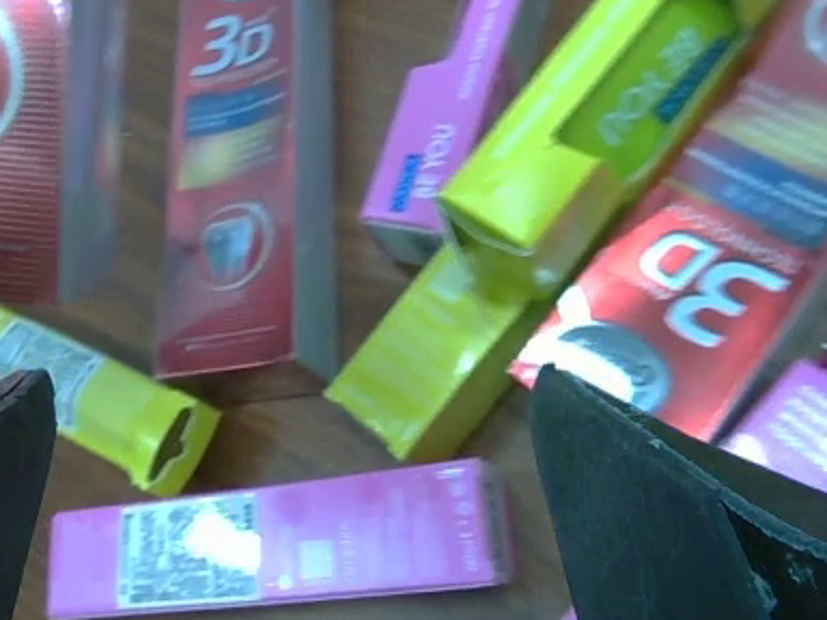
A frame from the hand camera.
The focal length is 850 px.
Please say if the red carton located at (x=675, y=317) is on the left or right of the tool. Right
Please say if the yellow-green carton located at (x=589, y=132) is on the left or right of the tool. Right
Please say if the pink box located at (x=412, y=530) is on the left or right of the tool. Right
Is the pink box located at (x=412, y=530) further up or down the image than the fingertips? Down
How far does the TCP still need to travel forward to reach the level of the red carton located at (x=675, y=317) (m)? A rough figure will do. ~0.06 m
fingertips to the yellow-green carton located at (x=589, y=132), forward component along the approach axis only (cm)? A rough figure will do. ~10 cm
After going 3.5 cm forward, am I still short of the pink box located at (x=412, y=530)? No
